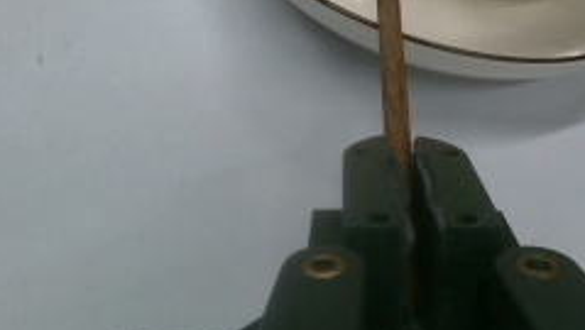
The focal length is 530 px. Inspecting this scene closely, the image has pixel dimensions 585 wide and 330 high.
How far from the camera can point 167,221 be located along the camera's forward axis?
150mm

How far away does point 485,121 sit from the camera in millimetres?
183

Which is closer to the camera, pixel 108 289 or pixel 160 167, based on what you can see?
pixel 108 289

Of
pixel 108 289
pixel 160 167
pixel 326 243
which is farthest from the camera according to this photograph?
pixel 160 167

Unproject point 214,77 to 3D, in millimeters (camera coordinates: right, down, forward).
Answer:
(-26, -30, 185)

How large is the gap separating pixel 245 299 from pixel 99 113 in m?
0.076

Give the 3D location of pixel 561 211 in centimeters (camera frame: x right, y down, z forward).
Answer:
(8.6, 1.5, 16.2)

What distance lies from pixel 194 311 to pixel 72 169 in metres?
0.056

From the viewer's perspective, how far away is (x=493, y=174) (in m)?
0.169

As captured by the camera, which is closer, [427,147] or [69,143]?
[427,147]

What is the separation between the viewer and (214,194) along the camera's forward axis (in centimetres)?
15.7

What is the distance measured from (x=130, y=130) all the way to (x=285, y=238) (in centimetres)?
5.9

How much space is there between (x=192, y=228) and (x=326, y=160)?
0.046m

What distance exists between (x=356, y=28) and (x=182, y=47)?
0.064 metres

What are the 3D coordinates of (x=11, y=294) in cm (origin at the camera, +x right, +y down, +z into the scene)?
(-6.7, 3.1, 13.5)

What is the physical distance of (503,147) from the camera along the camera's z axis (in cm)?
17.6

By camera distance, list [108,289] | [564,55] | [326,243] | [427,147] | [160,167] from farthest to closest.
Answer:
1. [564,55]
2. [160,167]
3. [108,289]
4. [427,147]
5. [326,243]

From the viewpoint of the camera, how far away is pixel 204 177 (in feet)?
0.525

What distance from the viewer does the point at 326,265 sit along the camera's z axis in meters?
0.073

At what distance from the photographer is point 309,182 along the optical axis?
162mm

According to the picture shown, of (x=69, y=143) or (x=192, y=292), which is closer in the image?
(x=192, y=292)

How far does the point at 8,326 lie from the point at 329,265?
9.4cm

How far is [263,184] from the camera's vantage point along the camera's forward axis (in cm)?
16.0
